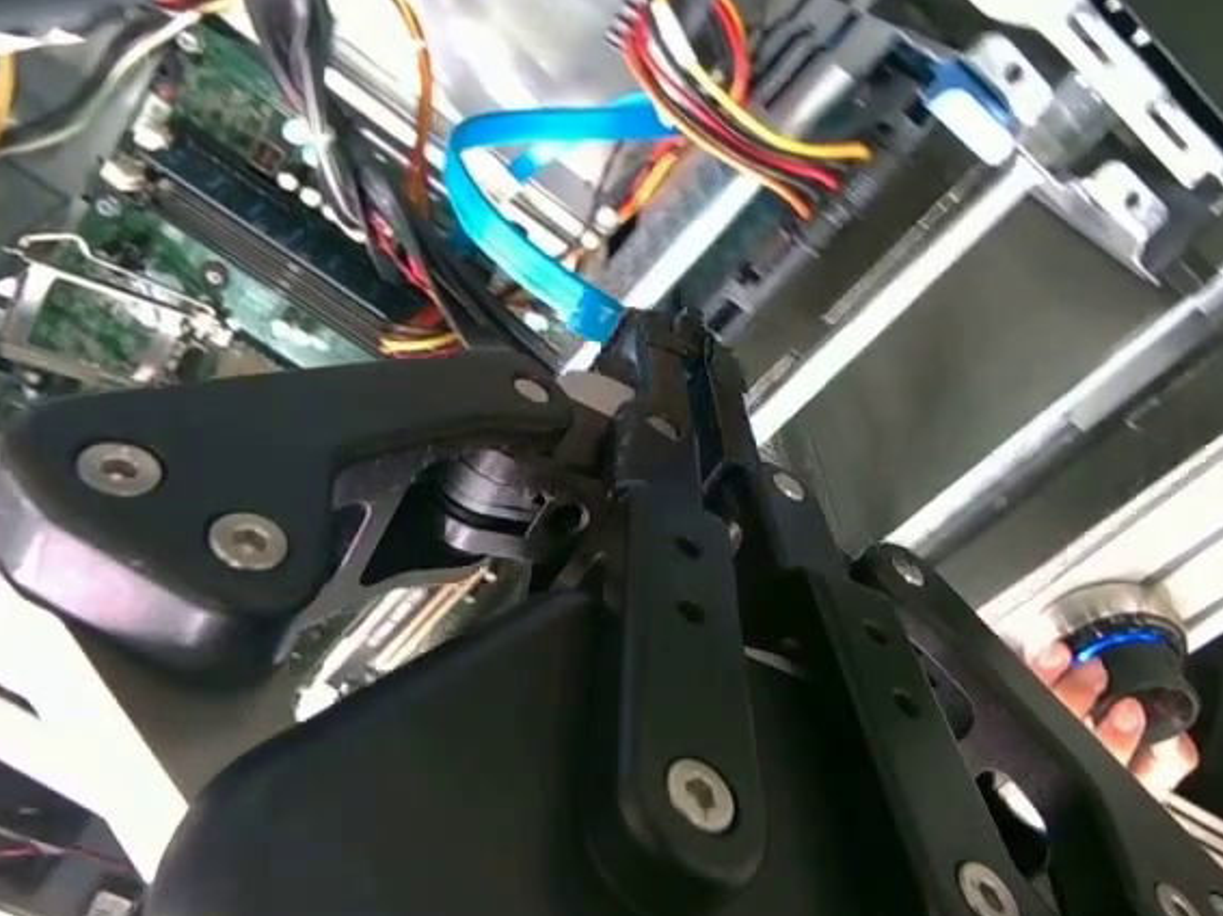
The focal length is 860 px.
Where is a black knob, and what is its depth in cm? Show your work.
Pixel: (1139, 649)
Endpoints: (1117, 617), (1158, 740)
Span in the image = √((1158 − 1117)² + (740 − 617)²) = 130 px
Real span ≈ 5.9 cm
Depth = focal length × real span ÷ span in the image = 860 × 5.9 ÷ 130 = 39.0 cm
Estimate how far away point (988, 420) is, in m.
0.227
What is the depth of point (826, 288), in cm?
18.1
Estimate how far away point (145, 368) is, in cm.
34.3
